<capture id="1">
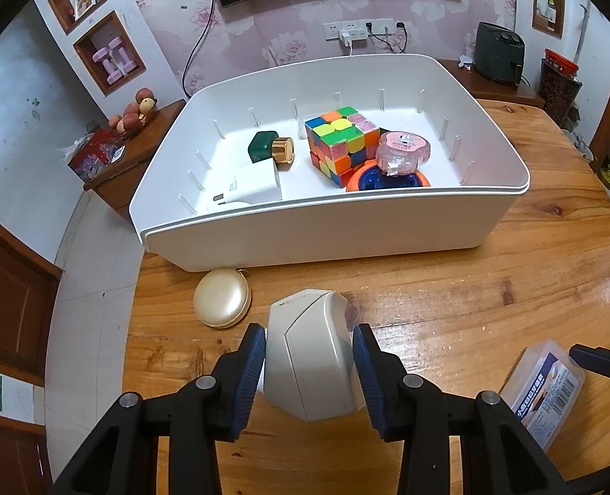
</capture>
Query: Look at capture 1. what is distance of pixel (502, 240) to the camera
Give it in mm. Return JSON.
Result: {"answer_mm": 196}
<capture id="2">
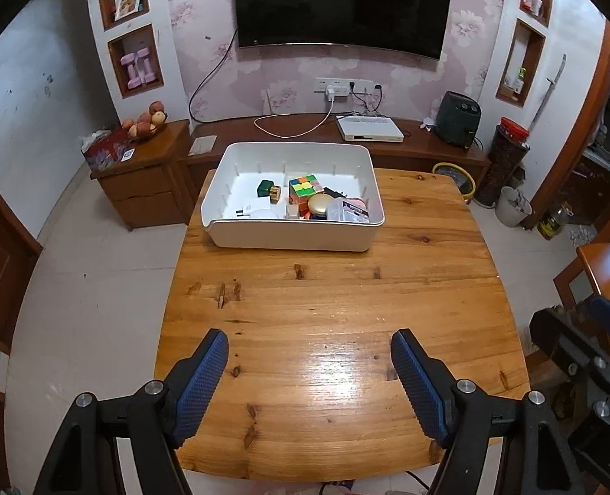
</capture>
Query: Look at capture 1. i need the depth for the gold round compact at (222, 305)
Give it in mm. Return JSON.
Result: {"answer_mm": 204}
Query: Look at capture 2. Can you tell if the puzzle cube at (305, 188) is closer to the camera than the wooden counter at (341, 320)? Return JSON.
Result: {"answer": false}
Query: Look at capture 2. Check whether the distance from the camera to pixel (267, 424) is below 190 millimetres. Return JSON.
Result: {"answer": false}
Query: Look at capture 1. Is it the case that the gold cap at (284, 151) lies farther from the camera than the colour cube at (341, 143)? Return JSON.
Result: {"answer": true}
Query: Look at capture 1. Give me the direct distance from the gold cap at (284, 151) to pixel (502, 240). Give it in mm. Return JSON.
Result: {"answer_mm": 234}
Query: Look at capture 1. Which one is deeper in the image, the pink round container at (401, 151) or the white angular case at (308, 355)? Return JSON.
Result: {"answer": "pink round container"}
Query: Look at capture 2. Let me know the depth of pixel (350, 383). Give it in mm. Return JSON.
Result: {"answer_mm": 338}
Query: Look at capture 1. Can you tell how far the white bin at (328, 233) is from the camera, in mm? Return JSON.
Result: {"answer_mm": 176}
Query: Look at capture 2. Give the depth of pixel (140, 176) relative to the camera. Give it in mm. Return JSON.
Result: {"answer_mm": 1074}
